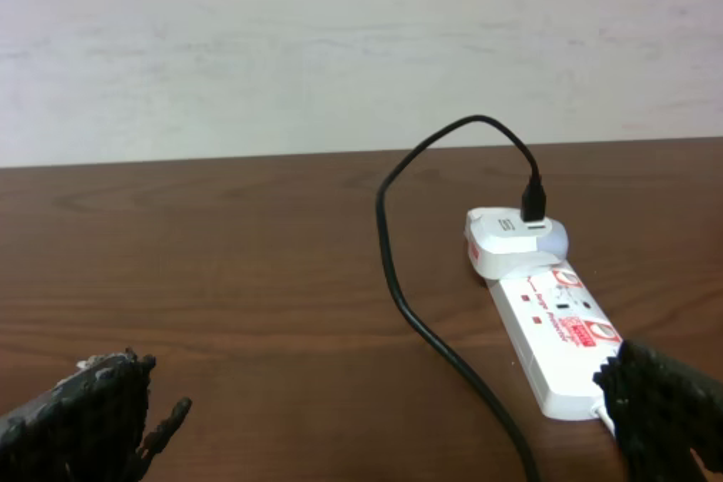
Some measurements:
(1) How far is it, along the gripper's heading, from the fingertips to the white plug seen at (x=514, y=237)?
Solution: 9.3 inches
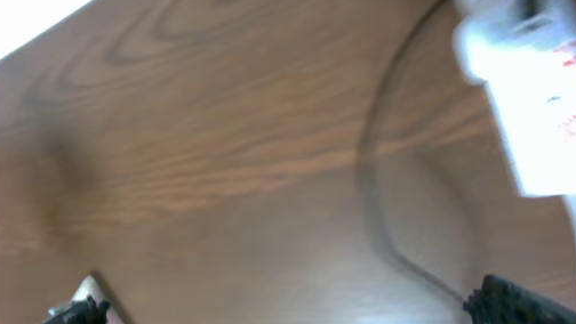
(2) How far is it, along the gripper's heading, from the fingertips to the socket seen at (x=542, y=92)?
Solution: 8.8 inches
